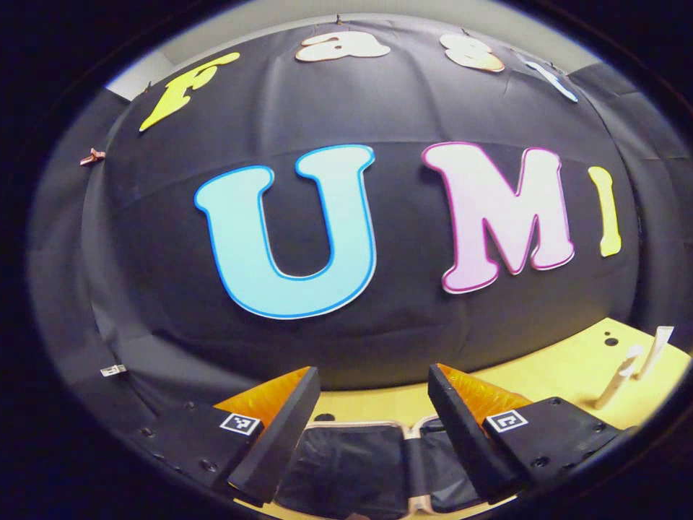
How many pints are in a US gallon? 8 pints
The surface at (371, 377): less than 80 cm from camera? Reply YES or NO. YES
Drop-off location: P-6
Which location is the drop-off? P-6
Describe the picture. A fisheye view past two gripper fingers shows colourful cut-out letters on a black cloth backdrop, with a light wooden surface below.
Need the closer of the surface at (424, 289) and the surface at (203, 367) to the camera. the surface at (424, 289)
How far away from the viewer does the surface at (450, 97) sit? 32.7 cm
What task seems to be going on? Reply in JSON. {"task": "unclear; an empty gripper faces a black cloth backdrop with cut-out letters on it"}
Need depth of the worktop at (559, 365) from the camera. 36.5 cm
